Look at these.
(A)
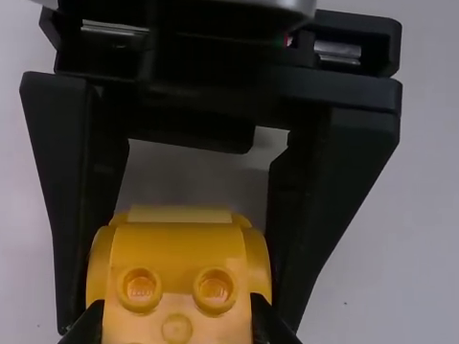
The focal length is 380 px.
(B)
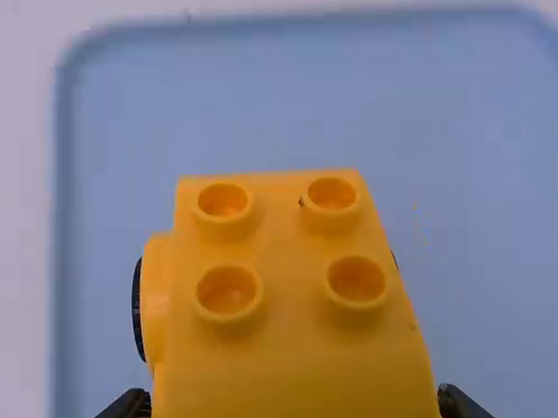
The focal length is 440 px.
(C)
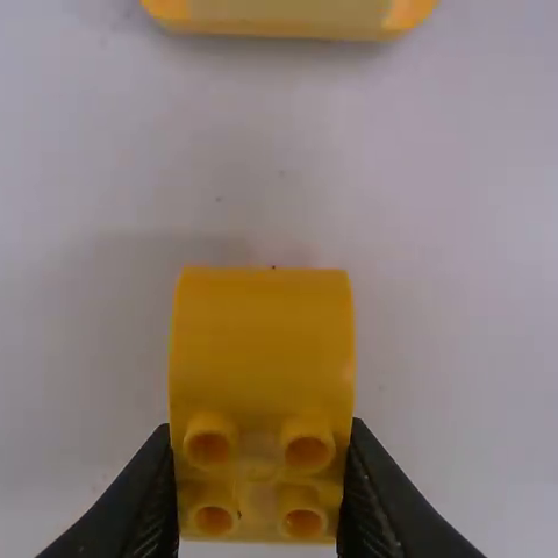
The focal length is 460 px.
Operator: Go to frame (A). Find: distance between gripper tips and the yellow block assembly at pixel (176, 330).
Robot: About 0.017 m from the yellow block assembly at pixel (176, 330).
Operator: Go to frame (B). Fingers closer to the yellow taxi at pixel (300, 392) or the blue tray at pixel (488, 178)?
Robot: the yellow taxi
